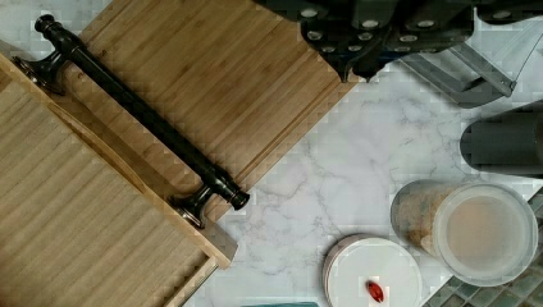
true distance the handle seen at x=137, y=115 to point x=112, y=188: 121 mm.
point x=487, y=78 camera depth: 481 mm.
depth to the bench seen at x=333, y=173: 539 mm.
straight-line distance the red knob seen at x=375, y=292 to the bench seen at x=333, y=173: 161 mm.
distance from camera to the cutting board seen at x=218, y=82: 521 mm.
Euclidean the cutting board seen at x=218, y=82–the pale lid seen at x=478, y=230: 349 mm.
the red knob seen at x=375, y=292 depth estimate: 453 mm.
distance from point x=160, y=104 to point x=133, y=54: 74 mm.
